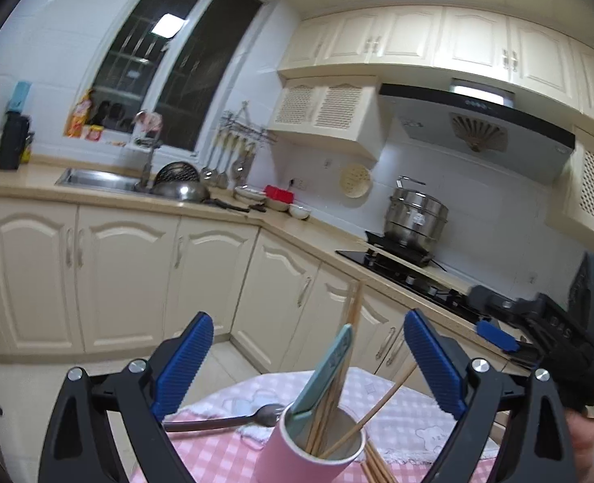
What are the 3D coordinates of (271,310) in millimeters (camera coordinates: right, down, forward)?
(-126, 336, 1181)

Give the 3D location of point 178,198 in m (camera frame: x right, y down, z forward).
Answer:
(-0.530, -0.189, 1.016)

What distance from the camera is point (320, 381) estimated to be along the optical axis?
0.20m

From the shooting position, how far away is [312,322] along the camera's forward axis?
101.9cm

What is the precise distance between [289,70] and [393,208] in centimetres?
122.0

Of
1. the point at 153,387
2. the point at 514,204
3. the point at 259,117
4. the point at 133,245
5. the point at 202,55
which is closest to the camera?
the point at 153,387

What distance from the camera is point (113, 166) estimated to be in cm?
106.3

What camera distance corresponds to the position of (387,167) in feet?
4.68

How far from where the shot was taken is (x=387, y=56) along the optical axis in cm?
97.0

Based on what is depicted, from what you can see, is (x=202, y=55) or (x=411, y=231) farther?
(x=202, y=55)

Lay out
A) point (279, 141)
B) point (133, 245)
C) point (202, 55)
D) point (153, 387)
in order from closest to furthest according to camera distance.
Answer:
point (153, 387)
point (133, 245)
point (202, 55)
point (279, 141)

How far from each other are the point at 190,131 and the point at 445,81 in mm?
1505

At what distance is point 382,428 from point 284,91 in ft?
6.35

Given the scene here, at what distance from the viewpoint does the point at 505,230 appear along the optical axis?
97.1cm

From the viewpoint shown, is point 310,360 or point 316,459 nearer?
point 316,459

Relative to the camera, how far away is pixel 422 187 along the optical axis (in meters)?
1.28

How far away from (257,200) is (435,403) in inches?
58.84

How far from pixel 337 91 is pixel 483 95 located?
0.85m

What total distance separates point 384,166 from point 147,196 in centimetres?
130.4

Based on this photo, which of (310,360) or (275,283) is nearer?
(310,360)

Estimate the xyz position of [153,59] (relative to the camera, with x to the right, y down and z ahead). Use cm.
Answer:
(-86.4, -107.2, 100.4)

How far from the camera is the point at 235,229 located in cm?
115.3

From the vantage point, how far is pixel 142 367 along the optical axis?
0.219ft
